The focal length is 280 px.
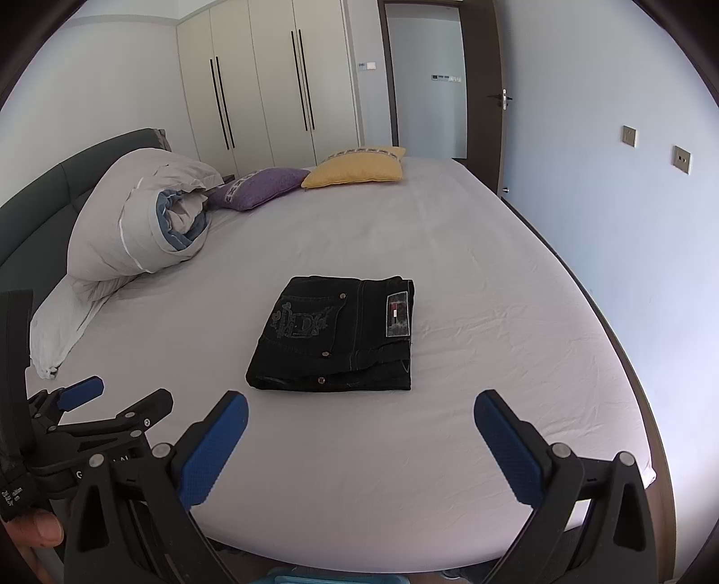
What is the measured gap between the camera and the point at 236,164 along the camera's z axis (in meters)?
2.22

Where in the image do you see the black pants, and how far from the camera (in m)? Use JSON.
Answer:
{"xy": [335, 337], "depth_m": 0.445}

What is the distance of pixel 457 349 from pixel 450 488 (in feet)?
0.70

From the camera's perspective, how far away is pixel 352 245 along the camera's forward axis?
69.3 centimetres

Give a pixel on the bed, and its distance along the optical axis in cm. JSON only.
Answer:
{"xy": [472, 277], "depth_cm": 53.5}

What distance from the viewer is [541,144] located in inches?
55.77

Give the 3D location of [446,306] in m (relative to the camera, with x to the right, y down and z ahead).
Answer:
(0.157, -0.010, 0.483)

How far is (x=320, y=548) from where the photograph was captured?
22.6cm

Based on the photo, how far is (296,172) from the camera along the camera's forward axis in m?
1.15

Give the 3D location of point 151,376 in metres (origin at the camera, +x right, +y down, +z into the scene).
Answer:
(-0.426, 0.133, 0.436)

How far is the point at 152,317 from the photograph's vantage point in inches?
22.91

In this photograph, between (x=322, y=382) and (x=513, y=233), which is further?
(x=513, y=233)

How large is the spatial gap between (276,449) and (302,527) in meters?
0.11

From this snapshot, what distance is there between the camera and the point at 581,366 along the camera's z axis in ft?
1.12

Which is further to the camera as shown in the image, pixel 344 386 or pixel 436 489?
pixel 344 386

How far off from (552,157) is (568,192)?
11.77 inches

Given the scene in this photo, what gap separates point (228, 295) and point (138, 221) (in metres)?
0.38

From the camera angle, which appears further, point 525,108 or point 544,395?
point 525,108

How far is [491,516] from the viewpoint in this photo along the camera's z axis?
225 mm
